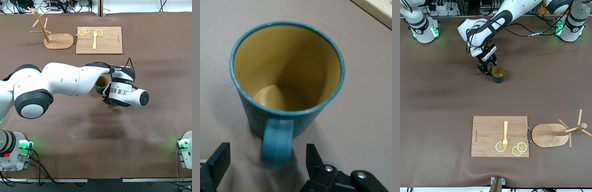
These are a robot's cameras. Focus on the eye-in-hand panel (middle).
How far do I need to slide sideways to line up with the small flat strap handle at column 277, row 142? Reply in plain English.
The lateral offset of the small flat strap handle at column 277, row 142 from the gripper fingertips is 10 mm right.

